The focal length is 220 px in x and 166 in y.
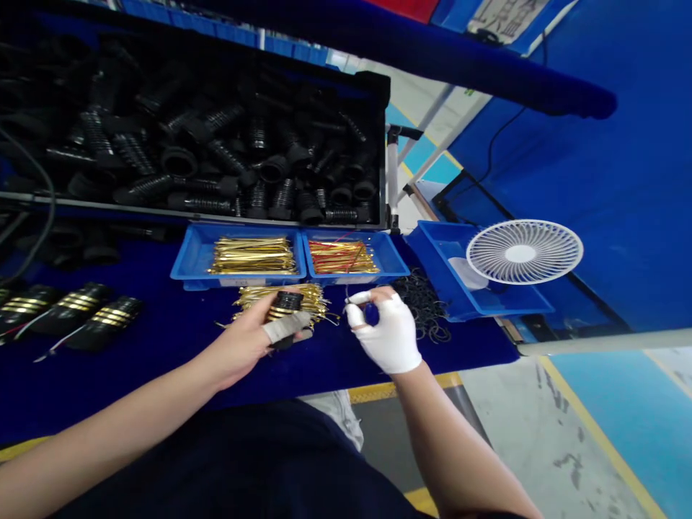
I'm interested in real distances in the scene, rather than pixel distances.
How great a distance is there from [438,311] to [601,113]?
1.606ft

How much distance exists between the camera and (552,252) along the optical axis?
41.2 centimetres

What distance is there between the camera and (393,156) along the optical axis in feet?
2.221

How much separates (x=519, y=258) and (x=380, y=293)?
0.282 meters

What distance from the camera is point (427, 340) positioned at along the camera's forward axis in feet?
1.436

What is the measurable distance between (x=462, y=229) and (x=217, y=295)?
57.3 centimetres

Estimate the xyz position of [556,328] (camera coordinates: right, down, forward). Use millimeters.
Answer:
(423, 187, 514)

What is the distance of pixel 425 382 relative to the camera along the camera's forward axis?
0.278 meters

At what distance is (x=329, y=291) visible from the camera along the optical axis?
1.434 feet

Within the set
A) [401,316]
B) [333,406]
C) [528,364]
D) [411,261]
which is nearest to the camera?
[401,316]

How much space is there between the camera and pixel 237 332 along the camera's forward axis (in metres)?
0.231

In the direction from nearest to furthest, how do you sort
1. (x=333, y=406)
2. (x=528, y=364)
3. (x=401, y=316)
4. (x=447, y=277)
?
(x=401, y=316) < (x=333, y=406) < (x=447, y=277) < (x=528, y=364)

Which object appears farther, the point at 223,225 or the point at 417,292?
the point at 417,292

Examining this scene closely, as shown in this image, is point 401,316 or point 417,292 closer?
point 401,316

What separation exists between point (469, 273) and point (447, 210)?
329mm

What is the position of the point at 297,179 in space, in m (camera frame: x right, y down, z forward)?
(-0.096, -0.209, 0.429)

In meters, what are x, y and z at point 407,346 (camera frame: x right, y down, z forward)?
(0.073, 0.142, 0.287)

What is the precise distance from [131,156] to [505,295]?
2.574 feet

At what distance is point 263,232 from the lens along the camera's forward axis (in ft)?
1.408

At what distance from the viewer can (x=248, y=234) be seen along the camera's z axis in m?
0.426

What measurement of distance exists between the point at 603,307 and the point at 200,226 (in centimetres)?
76.8

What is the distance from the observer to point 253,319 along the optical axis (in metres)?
0.258
